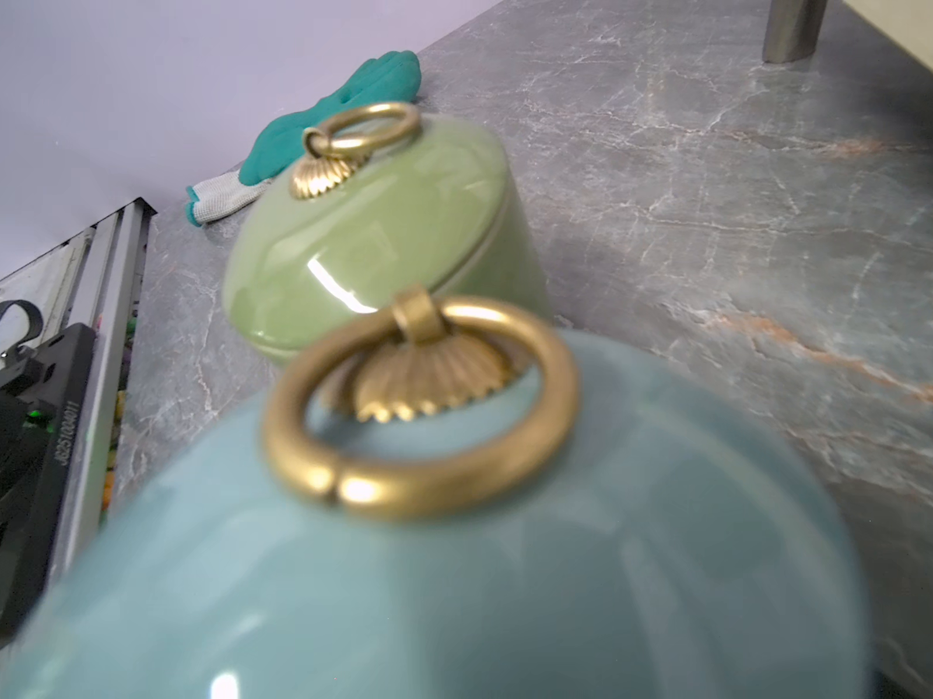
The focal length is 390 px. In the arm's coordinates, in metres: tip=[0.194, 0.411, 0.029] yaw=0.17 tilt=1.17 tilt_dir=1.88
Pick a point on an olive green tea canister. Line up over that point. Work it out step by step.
Olive green tea canister: at (393, 209)
Going straight down, the gripper lands at: (527, 579)
Gap right in the image ≈ -0.005 m
Gap up in the image ≈ 0.049 m
Image right, in the arm's axes = (cos(yaw), sin(yaw)) = (cos(0.17), sin(0.17)) = (0.986, 0.169)
Image up, in the arm's axes = (-sin(yaw), cos(yaw)) = (-0.169, 0.986)
Move = gap right × image right + gap up × image up = -0.005 × (0.986, 0.169) + 0.049 × (-0.169, 0.986) = (-0.013, 0.047) m
Target = tip + move = (0.194, 0.411) + (-0.013, 0.047) = (0.181, 0.458) m
Length of the move = √((-0.013)² + 0.047²) = 0.049 m
Lined up before moving (within 0.02 m)? 0.049 ≥ 0.02, so no
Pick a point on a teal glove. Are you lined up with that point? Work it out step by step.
Teal glove: at (385, 81)
Going straight down, the gripper lands at: (527, 579)
Gap right in the image ≈ -0.103 m
Gap up in the image ≈ 0.340 m
Image right, in the arm's axes = (cos(yaw), sin(yaw)) = (cos(0.17), sin(0.17)) = (0.986, 0.169)
Image up, in the arm's axes = (-sin(yaw), cos(yaw)) = (-0.169, 0.986)
Move = gap right × image right + gap up × image up = -0.103 × (0.986, 0.169) + 0.340 × (-0.169, 0.986) = (-0.159, 0.318) m
Target = tip + move = (0.194, 0.411) + (-0.159, 0.318) = (0.035, 0.729) m
Length of the move = √((-0.159)² + 0.318²) = 0.356 m
Lined up (within 0.02 m)? 0.356 ≥ 0.02, so no
